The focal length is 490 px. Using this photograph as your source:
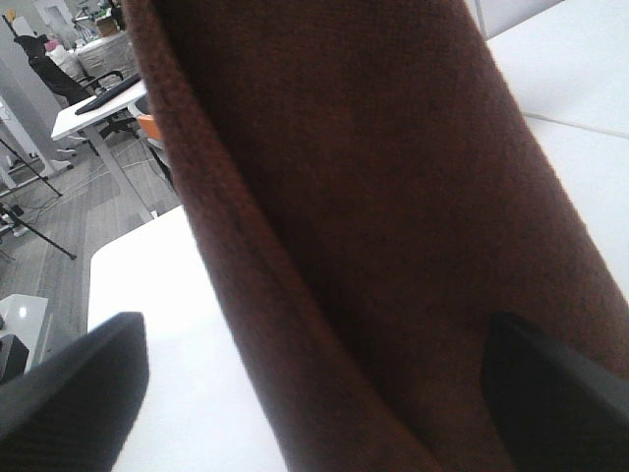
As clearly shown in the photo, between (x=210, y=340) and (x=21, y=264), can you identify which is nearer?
(x=210, y=340)

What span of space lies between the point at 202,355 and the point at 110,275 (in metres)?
0.179

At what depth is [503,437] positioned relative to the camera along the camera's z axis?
110 millimetres

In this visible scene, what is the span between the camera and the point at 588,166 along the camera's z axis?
1.356 ft

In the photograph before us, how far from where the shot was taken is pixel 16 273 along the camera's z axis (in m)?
2.333

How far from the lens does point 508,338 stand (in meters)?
0.107

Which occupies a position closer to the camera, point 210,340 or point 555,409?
point 555,409

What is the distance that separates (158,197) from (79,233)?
1.526 ft

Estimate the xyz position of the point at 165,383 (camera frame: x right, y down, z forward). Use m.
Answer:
(-0.115, 0.127, 0.381)

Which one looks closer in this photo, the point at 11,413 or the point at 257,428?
the point at 11,413

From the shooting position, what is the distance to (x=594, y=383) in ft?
0.279

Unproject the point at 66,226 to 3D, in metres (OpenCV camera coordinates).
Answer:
(-1.271, 0.039, 2.538)

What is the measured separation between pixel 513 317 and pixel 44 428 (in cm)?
9.6

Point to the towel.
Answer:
(373, 197)

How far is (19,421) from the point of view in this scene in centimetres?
7.2

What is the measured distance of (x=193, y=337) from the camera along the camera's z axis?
40.6 cm

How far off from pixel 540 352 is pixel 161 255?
0.451 m

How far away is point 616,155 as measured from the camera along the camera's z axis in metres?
0.411
